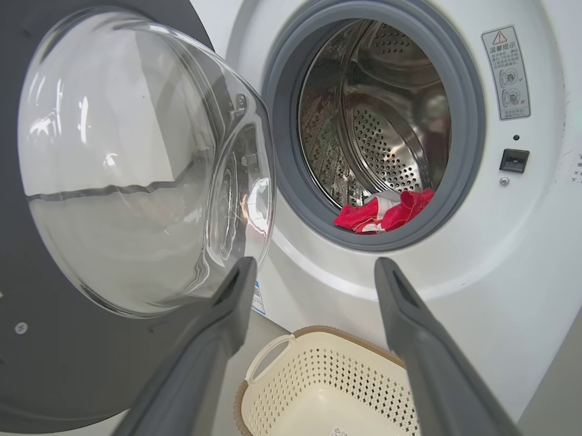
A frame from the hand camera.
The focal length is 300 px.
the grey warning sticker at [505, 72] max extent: 8.3 cm
